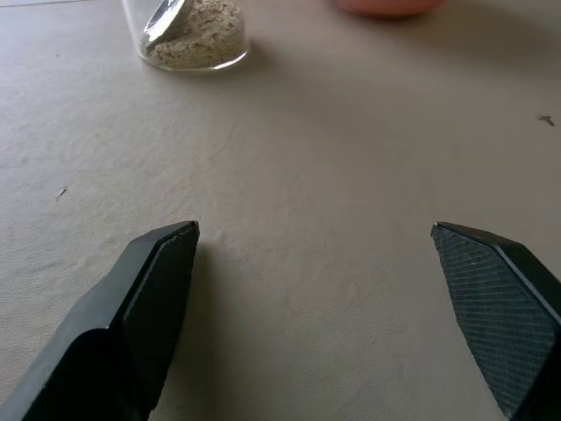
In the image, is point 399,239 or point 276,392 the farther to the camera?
point 399,239

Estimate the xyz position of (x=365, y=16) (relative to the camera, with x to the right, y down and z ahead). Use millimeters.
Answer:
(55, -127, 217)

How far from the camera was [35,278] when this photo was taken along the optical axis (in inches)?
3.94

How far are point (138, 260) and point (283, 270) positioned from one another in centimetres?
4.9

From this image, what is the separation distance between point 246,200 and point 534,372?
93mm

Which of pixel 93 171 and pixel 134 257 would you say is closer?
pixel 134 257

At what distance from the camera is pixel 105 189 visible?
0.402 ft

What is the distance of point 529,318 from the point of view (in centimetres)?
6.3

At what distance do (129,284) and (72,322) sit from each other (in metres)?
0.011

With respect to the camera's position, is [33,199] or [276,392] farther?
[33,199]

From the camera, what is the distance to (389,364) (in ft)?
0.304

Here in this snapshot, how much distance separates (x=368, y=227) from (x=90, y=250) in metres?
0.092

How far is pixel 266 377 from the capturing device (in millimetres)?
88

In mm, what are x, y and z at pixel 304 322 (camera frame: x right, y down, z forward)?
(7, 31, 99)

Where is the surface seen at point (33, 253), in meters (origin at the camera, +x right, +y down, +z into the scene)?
(-0.076, 0.012, 0.105)

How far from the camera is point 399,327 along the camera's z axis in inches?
3.90

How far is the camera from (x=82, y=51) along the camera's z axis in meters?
0.182

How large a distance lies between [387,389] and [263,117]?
0.378 feet

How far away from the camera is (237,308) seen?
10.0 cm

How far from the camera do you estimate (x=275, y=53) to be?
0.188 meters

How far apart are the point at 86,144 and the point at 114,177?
2.5cm

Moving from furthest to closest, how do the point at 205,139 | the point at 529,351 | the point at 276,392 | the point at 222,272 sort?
the point at 205,139 > the point at 222,272 > the point at 276,392 > the point at 529,351

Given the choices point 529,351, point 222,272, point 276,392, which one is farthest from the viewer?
point 222,272
